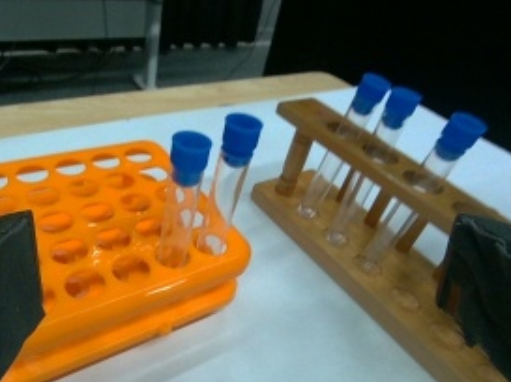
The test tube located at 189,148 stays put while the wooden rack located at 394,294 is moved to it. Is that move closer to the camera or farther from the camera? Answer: closer
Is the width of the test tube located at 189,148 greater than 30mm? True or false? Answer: False
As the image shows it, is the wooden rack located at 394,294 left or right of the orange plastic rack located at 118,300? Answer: right
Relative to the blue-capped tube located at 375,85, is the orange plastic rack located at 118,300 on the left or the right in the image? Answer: left
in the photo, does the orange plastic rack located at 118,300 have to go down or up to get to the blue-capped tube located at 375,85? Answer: up
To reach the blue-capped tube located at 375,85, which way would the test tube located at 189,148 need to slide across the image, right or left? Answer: right
